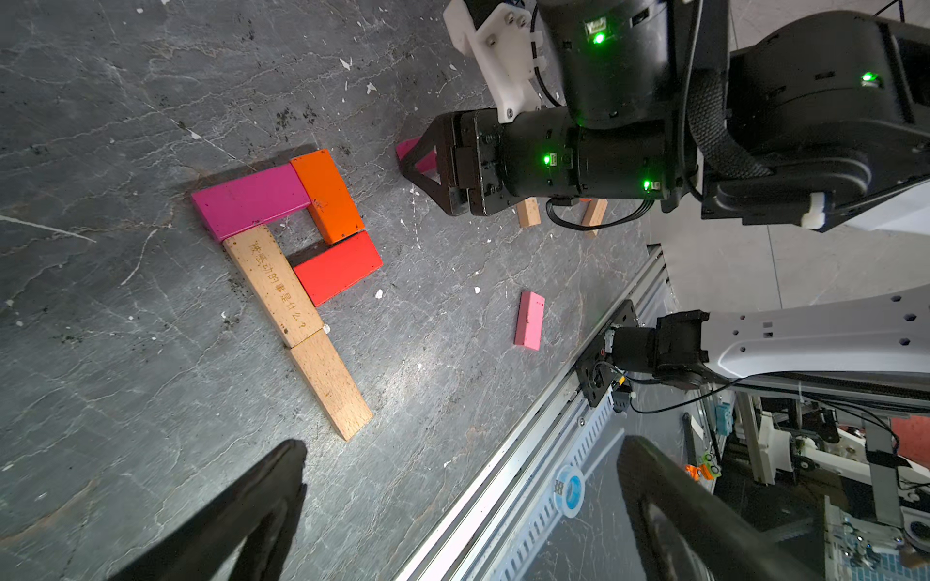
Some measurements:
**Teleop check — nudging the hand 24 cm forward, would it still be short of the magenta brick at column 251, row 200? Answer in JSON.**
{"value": false}

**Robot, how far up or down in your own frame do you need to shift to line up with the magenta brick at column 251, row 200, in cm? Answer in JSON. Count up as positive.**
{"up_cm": 3.6}

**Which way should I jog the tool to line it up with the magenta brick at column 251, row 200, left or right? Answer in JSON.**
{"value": "left"}

